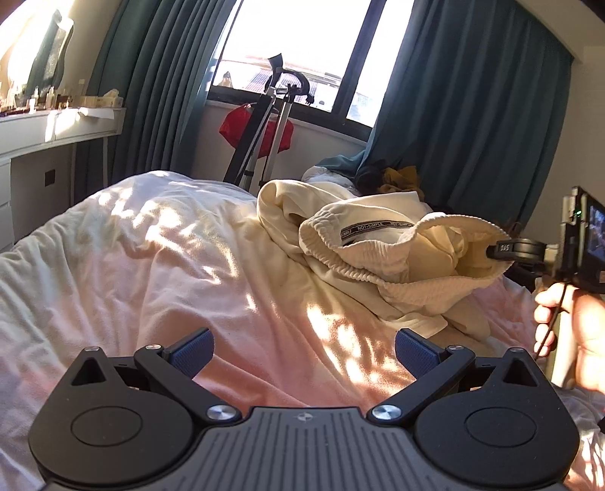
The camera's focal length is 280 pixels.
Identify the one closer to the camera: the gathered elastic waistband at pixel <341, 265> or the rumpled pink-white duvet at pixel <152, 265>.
The rumpled pink-white duvet
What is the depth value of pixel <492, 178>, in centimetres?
151.1 centimetres
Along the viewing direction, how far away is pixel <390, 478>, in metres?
0.039 metres
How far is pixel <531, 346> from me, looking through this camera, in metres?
0.422 metres
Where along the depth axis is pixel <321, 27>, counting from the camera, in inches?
50.6 inches
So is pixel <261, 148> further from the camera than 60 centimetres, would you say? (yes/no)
Yes
